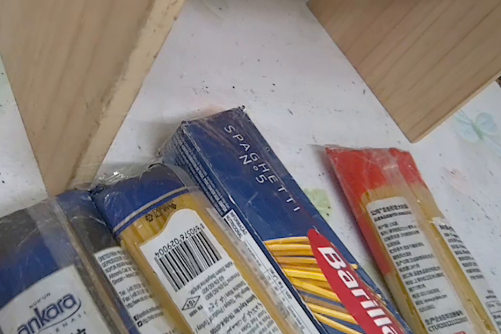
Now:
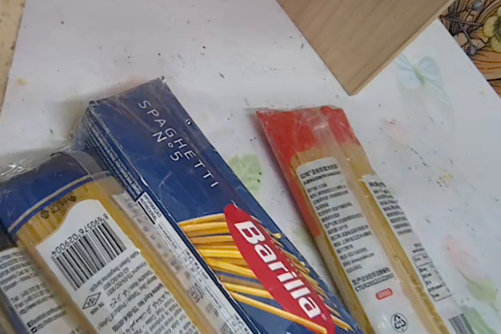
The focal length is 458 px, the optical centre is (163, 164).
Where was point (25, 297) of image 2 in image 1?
[130, 293]
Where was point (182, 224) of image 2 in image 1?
[267, 243]
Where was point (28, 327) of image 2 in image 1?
[134, 320]
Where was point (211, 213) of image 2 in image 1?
[296, 235]
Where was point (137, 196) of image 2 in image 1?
[224, 212]
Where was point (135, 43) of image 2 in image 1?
[212, 75]
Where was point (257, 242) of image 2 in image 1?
[339, 268]
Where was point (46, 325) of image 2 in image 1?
[149, 321]
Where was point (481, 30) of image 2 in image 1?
out of view
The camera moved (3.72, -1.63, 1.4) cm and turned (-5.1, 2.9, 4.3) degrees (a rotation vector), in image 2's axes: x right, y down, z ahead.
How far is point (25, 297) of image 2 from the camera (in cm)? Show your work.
Match in image 1: (130, 293)
Lens distortion: small, but non-square pixels can throw off triangulation
Depth ≈ 19.6 cm
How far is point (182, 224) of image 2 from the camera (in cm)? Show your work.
Match in image 1: (267, 243)
Lens distortion: small
Without the rotation = (267, 243) rotated by (5.1, -2.9, -4.3) degrees = (246, 194)
Disparity in x = 246 − 182 = 64 px
Pixels from centre = 246 − 163 = 83 px
Depth = (focal length × move right − pixels from centre × move ahead) ÷ disparity = (458 × 3.72 − 83 × 1.4) ÷ 64 = (1703.76 − 116.2) ÷ 64 = 1587.56 ÷ 64 = 24.8 cm
